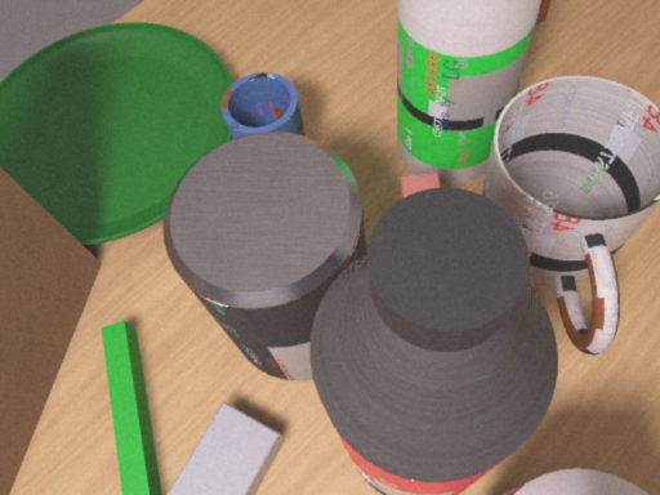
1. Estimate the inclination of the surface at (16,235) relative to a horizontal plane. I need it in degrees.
90
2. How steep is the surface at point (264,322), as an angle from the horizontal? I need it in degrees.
90
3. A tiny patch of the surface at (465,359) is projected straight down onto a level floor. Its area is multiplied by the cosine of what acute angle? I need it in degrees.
61
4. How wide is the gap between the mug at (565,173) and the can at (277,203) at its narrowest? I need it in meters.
0.062
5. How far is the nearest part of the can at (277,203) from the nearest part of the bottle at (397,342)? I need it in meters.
0.011
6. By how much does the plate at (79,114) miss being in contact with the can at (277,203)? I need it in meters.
0.055
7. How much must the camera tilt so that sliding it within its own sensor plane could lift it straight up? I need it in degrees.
63
